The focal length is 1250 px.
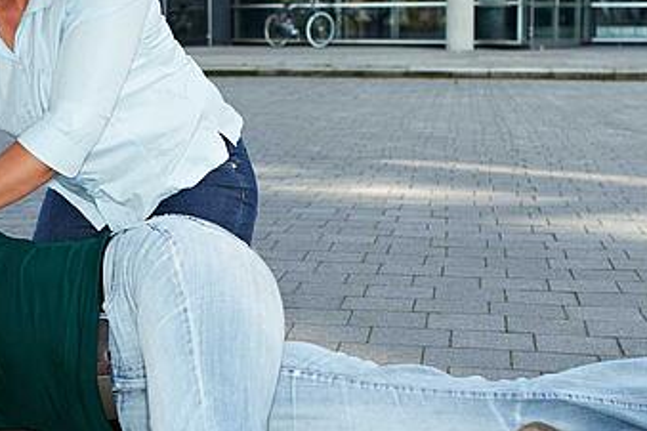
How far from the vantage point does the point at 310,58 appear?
74.3 ft

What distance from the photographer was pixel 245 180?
3.73 m

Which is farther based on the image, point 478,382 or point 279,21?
point 279,21

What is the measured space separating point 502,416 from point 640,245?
11.4ft

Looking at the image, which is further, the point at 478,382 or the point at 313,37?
the point at 313,37

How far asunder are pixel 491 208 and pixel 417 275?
1901 mm

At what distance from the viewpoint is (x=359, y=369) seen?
122 inches

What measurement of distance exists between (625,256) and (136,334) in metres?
3.71

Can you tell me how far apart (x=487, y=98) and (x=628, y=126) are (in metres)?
3.62

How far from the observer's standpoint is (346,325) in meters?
4.77

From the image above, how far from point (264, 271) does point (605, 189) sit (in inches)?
217

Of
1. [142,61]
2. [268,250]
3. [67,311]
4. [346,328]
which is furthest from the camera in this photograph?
[268,250]

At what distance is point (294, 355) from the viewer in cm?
312

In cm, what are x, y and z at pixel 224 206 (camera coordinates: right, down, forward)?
(-29, -3, 363)

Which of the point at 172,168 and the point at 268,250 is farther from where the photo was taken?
the point at 268,250

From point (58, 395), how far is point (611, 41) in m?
26.4

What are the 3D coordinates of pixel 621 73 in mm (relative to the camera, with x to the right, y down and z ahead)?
(4351, -2090, 18555)

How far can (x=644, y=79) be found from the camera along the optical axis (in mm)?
18374

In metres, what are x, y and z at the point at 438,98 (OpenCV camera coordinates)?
(1.40, -1.44, 15.38)

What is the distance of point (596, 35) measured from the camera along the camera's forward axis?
92.0 ft

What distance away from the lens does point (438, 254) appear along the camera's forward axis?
19.9ft

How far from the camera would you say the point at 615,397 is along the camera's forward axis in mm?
3145

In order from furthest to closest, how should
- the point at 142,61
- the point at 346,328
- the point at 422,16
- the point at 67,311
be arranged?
the point at 422,16 > the point at 346,328 > the point at 142,61 > the point at 67,311
